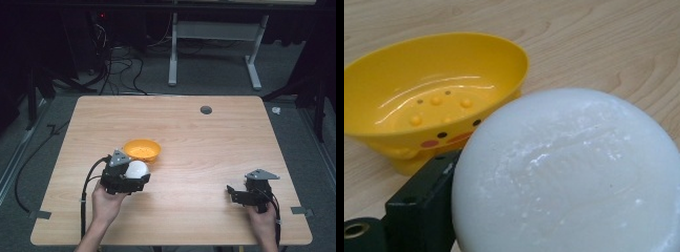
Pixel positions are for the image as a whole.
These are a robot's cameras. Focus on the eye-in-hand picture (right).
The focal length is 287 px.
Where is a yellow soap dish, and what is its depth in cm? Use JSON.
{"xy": [423, 95], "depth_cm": 20.1}
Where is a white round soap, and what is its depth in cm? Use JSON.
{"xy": [572, 197], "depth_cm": 7.1}
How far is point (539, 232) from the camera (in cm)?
6.8
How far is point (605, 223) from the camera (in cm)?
6.8
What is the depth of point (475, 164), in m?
0.077
